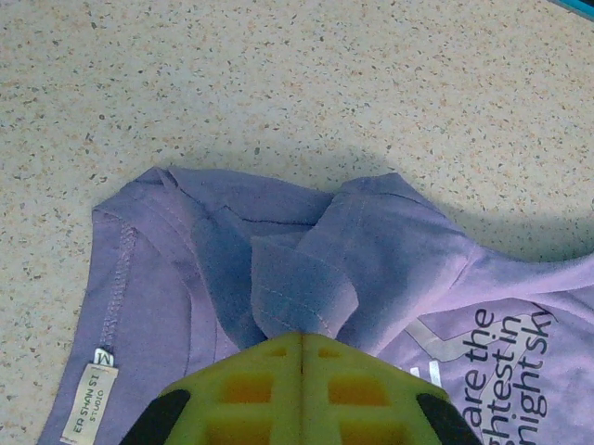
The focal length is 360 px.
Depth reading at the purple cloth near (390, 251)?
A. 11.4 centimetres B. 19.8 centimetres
B
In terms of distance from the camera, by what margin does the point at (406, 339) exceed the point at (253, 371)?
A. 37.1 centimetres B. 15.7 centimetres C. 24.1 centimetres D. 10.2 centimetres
B
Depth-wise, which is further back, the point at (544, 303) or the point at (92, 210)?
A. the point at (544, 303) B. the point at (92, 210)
A
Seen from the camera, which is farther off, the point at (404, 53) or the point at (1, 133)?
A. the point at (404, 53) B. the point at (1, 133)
A
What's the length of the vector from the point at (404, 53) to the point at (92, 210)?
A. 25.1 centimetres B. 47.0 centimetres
A
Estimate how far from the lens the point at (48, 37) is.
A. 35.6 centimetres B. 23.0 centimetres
B
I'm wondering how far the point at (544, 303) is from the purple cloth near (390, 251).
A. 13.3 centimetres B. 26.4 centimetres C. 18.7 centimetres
A
